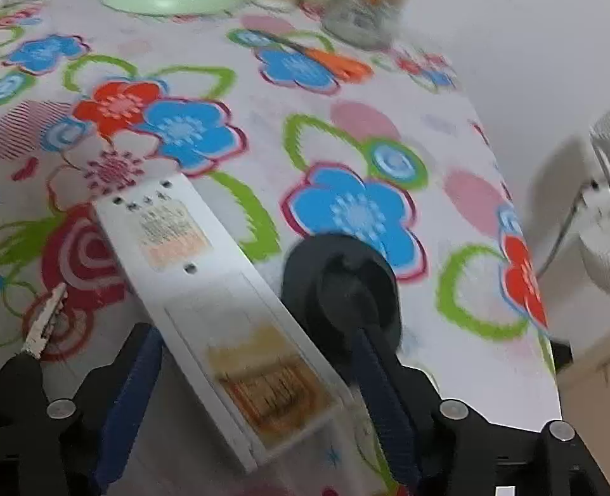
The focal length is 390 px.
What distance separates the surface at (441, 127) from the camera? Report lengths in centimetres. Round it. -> 31 cm
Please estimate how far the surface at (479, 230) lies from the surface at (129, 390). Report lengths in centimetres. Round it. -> 22 cm
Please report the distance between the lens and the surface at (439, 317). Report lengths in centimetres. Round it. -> 18 cm
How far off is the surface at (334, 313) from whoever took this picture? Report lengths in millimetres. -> 151 mm
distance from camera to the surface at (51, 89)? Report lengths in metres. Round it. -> 0.22 m
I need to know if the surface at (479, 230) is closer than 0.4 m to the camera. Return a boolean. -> true
